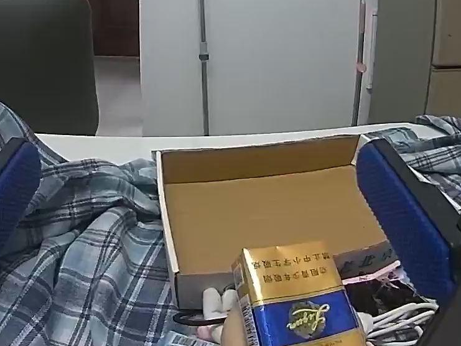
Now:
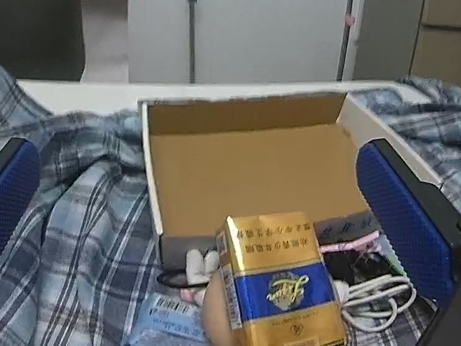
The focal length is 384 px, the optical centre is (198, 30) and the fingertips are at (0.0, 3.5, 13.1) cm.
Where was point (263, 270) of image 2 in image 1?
[282, 299]
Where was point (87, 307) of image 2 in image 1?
out of view
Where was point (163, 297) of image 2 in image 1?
[179, 335]
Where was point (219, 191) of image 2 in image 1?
[235, 231]
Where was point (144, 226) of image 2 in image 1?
[160, 270]
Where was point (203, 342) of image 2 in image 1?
out of view
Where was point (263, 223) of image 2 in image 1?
[280, 254]
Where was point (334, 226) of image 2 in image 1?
[355, 259]
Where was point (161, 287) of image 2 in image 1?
[177, 326]
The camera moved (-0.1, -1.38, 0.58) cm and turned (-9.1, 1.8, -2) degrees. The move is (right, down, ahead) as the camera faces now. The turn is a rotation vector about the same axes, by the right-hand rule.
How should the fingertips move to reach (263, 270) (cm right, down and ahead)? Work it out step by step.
In image 1: (282, 299)
Lens distortion: too large to triangulate
Depth by eye ≈ 16.0 cm
Right of the camera ≈ 3.2 cm
Down from the camera ≈ 11.8 cm
Offset = (right, down, depth) - fingertips = (3.2, 11.8, 16.0) - (0.0, 3.5, 13.1) = (3.2, 8.3, 2.9) cm
Would closing now pinch that exact spot? no
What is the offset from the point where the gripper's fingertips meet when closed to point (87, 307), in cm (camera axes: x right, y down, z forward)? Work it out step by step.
In image 1: out of view, so can't triangulate
Depth by eye ≈ 18.1 cm
Right of the camera ≈ -6.7 cm
Down from the camera ≈ 16.8 cm
Offset = (right, down, depth) - fingertips = (-6.7, 16.8, 18.1) - (0.0, 3.5, 13.1) = (-6.7, 13.3, 5.0) cm
Would closing now pinch that exact spot? no
